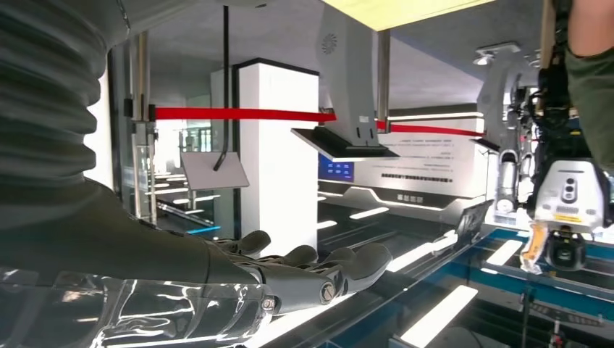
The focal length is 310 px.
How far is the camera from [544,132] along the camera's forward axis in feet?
5.631

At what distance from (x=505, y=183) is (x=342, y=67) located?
1.271 m

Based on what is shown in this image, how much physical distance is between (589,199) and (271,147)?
2.717m

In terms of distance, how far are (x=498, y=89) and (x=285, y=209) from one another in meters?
2.534

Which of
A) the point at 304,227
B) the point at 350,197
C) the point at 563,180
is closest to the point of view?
the point at 563,180

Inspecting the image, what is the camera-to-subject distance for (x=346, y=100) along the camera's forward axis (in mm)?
1378

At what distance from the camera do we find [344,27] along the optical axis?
136.8 centimetres

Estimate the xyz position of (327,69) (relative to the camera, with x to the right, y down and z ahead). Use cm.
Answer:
(10.1, -50.5, 145.6)

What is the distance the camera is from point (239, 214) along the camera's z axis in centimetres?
387.3

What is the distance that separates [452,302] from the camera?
3208 millimetres

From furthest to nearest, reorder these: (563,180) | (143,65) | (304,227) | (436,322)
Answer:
1. (304,227)
2. (436,322)
3. (563,180)
4. (143,65)

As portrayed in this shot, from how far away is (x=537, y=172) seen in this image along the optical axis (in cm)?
176.2

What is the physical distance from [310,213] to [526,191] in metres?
2.530

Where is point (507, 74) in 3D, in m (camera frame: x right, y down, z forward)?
(1.900, -0.977, 2.909)

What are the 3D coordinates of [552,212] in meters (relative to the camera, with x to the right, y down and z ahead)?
(1.330, 0.187, 1.664)

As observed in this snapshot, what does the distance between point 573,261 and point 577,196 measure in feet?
1.417

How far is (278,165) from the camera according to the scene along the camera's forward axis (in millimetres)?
3614

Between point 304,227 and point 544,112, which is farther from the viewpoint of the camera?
point 304,227

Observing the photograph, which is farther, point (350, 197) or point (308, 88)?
point (350, 197)

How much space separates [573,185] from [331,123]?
1302mm

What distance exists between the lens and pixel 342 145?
4.459ft

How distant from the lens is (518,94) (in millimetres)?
1844
